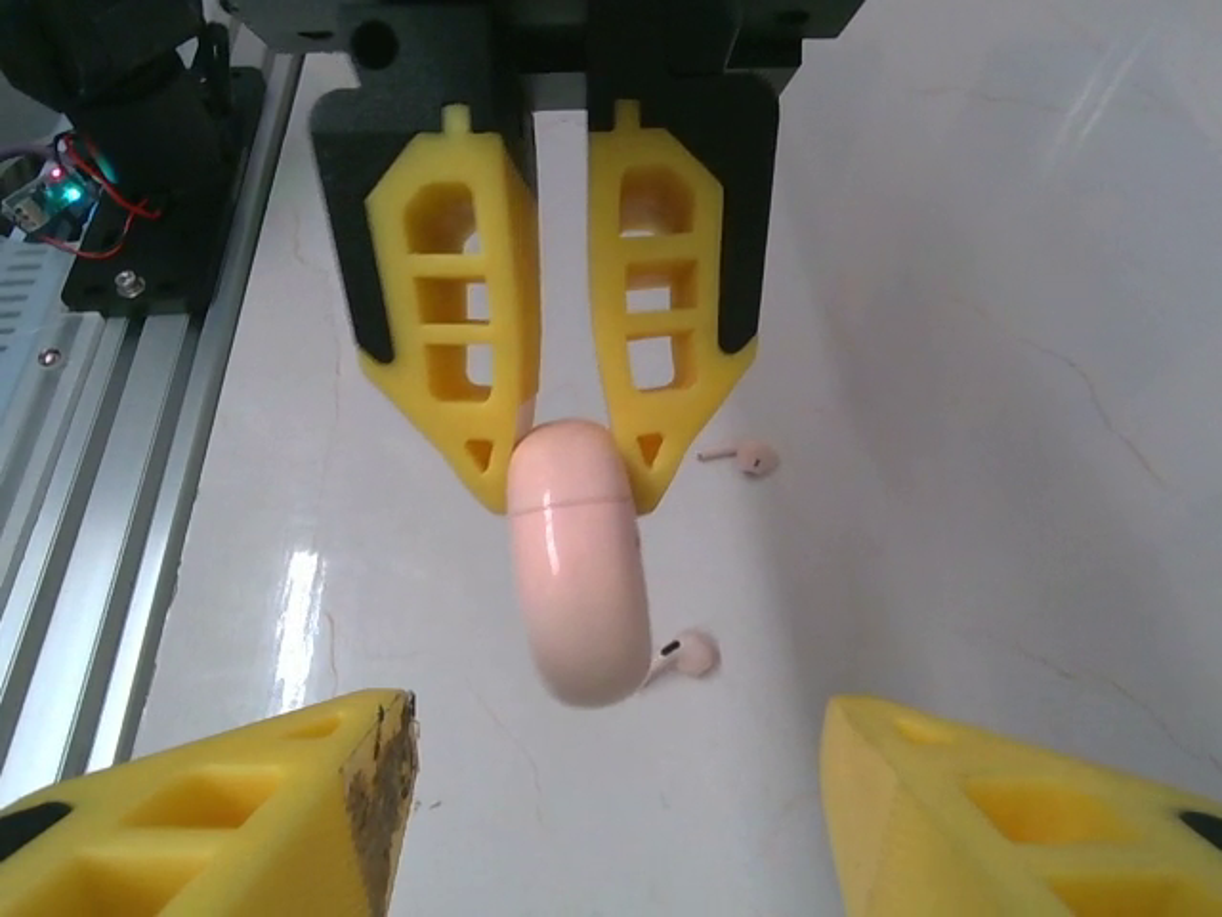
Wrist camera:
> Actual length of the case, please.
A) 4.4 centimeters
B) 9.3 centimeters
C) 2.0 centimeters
A) 4.4 centimeters
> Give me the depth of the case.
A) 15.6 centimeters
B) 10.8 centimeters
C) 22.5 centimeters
B) 10.8 centimeters
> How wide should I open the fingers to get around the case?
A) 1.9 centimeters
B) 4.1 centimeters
A) 1.9 centimeters
